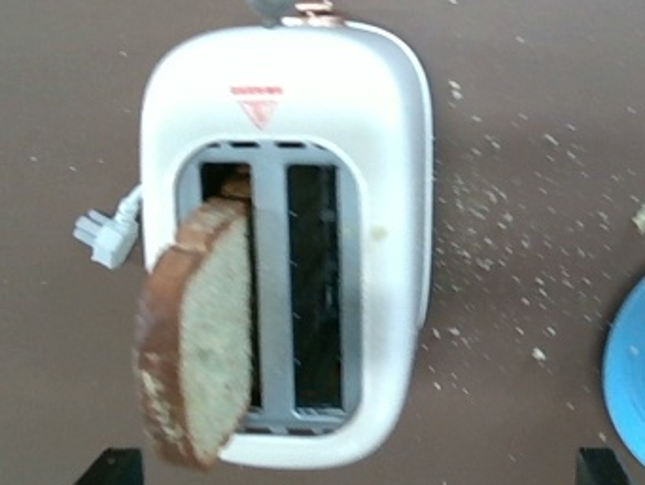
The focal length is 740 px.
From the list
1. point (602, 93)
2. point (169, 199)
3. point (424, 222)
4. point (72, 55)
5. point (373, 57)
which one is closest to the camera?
point (373, 57)

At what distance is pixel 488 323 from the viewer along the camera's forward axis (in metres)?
0.516

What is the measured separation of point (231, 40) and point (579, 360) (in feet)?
1.098

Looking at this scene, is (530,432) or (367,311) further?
(530,432)

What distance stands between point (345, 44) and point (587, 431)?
1.147ft

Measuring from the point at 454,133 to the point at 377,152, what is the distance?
6.47 inches

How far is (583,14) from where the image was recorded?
446 mm

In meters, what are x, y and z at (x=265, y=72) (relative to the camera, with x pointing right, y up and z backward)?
(-0.025, 0.077, -0.332)

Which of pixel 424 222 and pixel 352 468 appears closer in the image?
pixel 424 222

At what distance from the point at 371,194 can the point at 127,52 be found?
25.4cm

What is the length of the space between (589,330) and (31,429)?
0.434 m

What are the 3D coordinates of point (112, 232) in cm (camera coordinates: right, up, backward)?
(-14.4, 0.8, -52.9)

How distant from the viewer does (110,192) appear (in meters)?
0.541

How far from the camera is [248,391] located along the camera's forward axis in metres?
0.385

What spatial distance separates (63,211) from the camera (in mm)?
552

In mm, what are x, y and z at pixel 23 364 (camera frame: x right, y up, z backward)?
(-225, -91, -595)

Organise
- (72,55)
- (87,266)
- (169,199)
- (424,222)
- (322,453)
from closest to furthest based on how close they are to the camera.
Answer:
1. (169,199)
2. (322,453)
3. (424,222)
4. (72,55)
5. (87,266)

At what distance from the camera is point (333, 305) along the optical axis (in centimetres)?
37.7

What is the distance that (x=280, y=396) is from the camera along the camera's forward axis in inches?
15.13

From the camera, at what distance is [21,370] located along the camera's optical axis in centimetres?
59.7

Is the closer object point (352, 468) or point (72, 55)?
point (72, 55)

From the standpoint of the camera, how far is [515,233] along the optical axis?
0.495m

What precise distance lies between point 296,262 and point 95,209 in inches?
9.26
